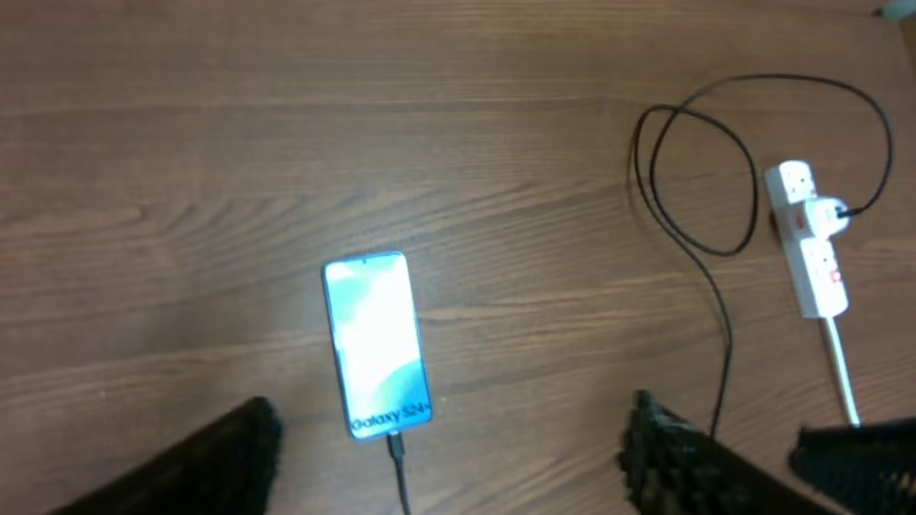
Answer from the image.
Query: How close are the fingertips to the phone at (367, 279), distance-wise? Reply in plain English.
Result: The phone at (367, 279) is located 34.0cm from the end effector's fingertips.
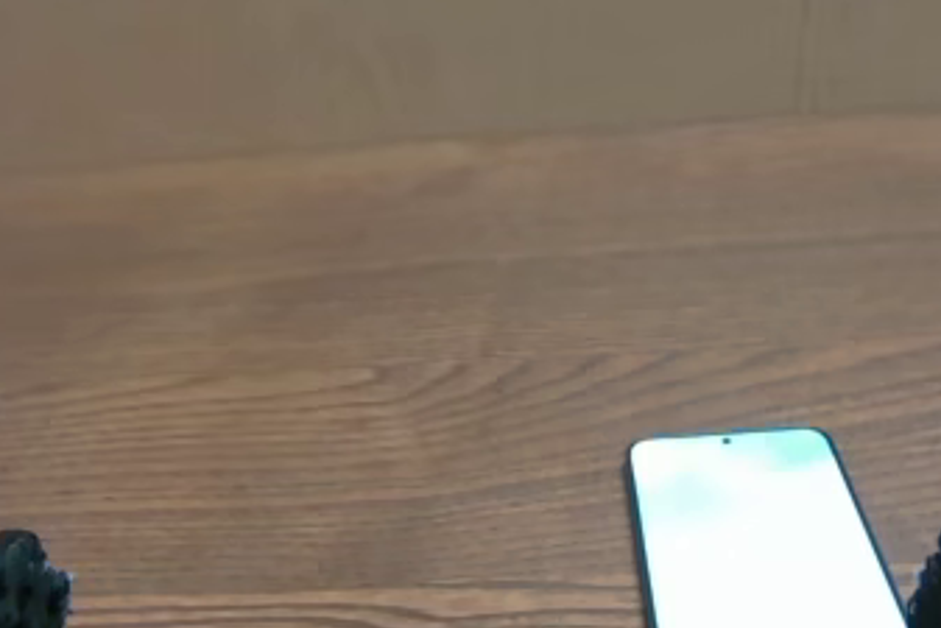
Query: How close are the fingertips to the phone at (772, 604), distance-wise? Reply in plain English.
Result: The phone at (772, 604) is located 21.1cm from the end effector's fingertips.
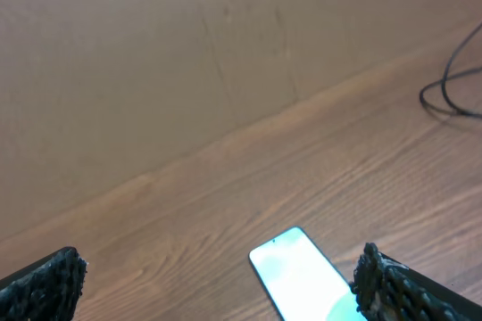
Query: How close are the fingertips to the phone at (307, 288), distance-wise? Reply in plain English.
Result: The phone at (307, 288) is located 24.2cm from the end effector's fingertips.
